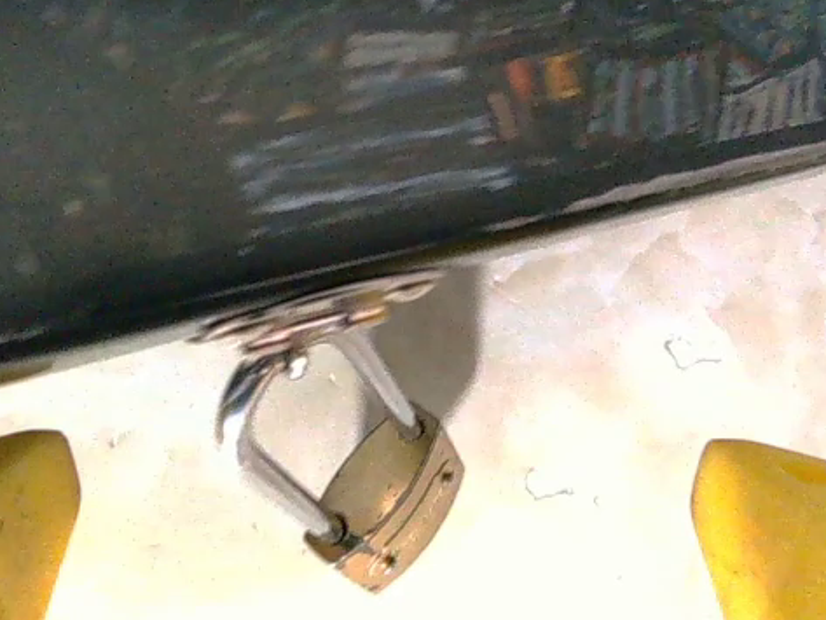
Prompt: If this photo is mirrored horizontally, which side of the silver shackle at (254,376) will the padlock at (385,503) be on, left or right?
Response: left

Prompt: Setting something down next to the silver shackle at (254,376) but not between the silver shackle at (254,376) and the padlock at (385,503), which side of the silver shackle at (254,376) should it go, left or right?
Response: left

Prompt: Looking from the bottom of the picture upward, is the silver shackle at (254,376) seen earlier than the padlock at (385,503)?
Response: no

